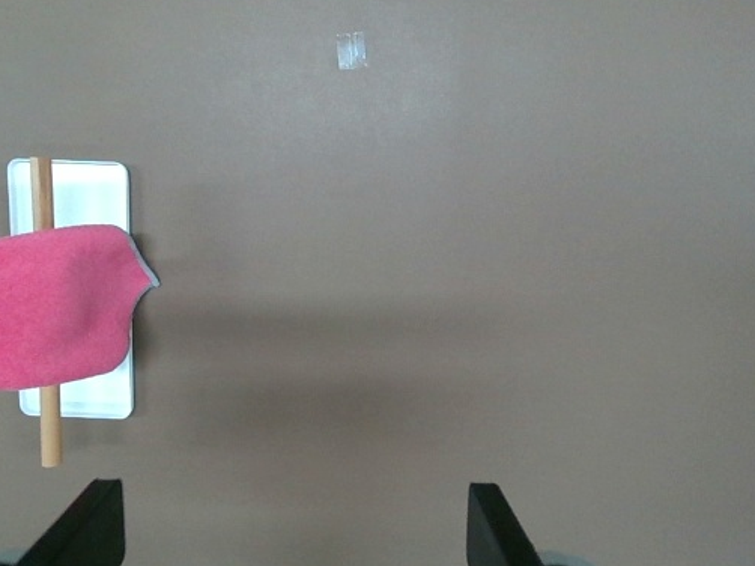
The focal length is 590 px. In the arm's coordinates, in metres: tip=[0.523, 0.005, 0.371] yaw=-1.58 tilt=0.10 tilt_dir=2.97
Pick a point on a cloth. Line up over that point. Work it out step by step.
Cloth: at (29, 309)
Spot straight below the gripper: (330, 266)
Error right in the picture ≈ -0.212 m
Error up in the picture ≈ -0.005 m
Picture right, in the arm's axes = (cos(yaw), sin(yaw)) = (cos(-1.58), sin(-1.58)) = (-0.009, -1.000)
Picture up, in the arm's axes = (-sin(yaw), cos(yaw)) = (1.000, -0.009)
Move = error right · picture right + error up · picture up = -0.212 · (-0.009, -1.000) + (-0.005) · (1.000, -0.009) = (-0.003, 0.212) m
Target = tip + move = (0.523, 0.005) + (-0.003, 0.212) = (0.520, 0.217) m
Length of the move = √((-0.003)² + 0.212²) = 0.212 m
Lined up before moving (within 0.02 m)? 0.212 ≥ 0.02, so no
